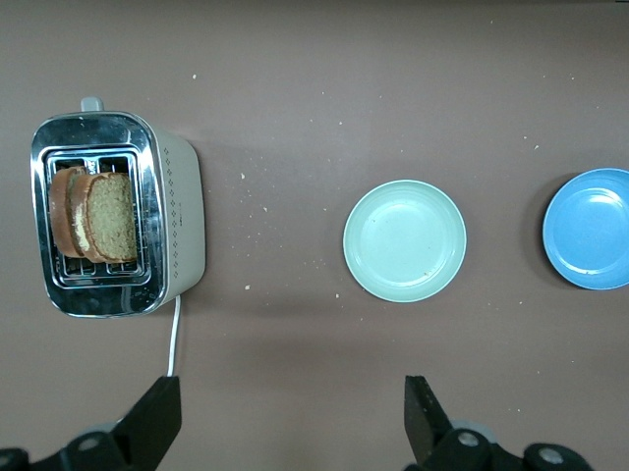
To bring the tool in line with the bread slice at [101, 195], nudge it left.
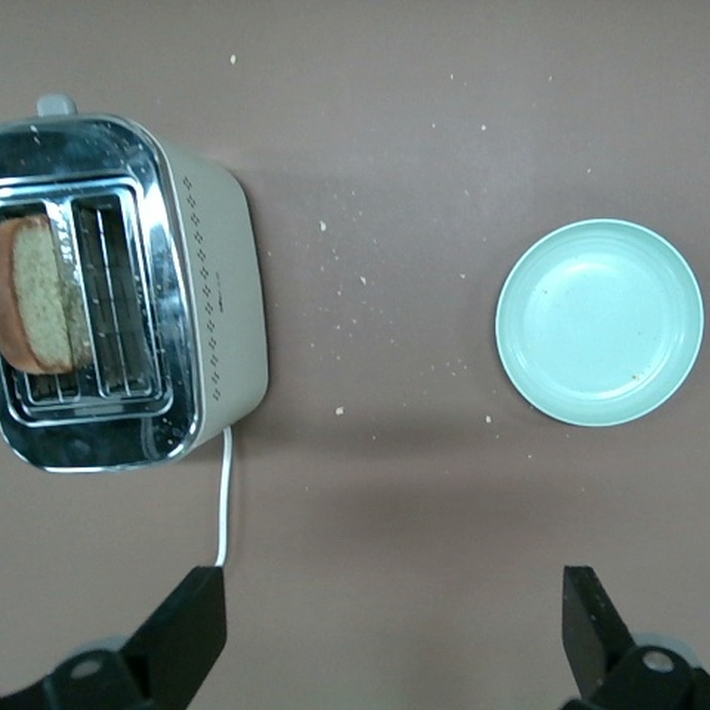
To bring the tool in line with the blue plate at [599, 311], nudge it right.
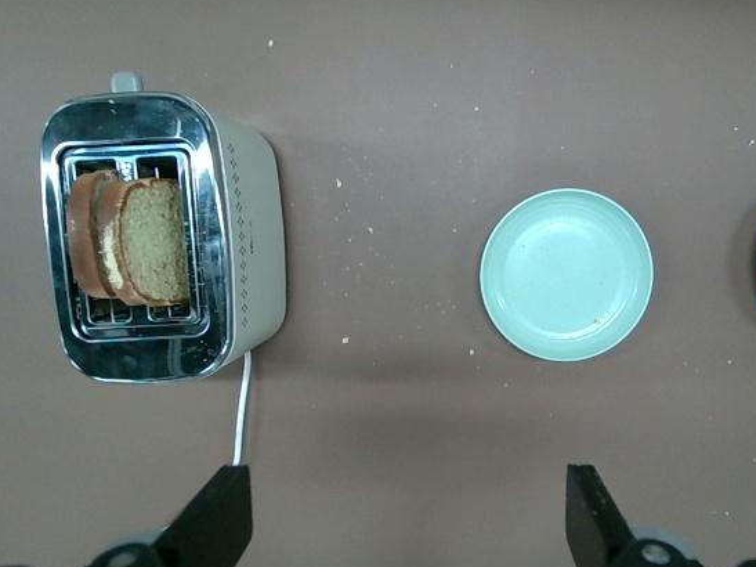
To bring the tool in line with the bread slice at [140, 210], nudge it left.
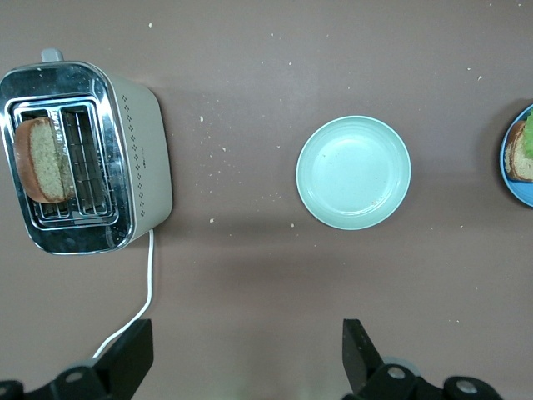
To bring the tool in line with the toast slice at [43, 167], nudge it left.
